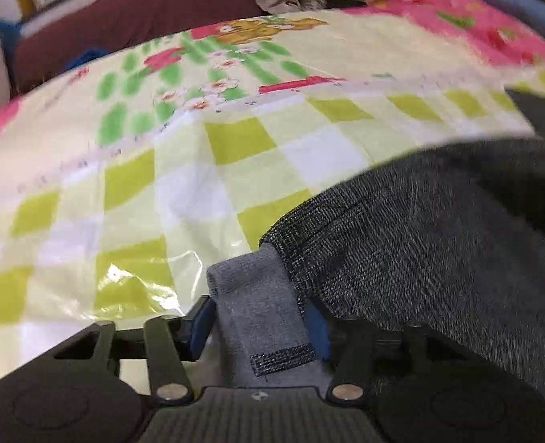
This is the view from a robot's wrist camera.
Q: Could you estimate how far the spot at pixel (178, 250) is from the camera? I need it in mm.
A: About 187 mm.
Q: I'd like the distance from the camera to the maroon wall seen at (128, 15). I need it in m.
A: About 1.269 m.
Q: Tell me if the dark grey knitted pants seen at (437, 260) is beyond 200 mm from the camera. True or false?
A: False.
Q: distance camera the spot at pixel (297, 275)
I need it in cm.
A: About 14.9 cm.
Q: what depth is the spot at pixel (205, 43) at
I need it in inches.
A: About 22.4 in.
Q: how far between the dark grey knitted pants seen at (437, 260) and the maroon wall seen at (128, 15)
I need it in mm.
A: About 1891 mm.
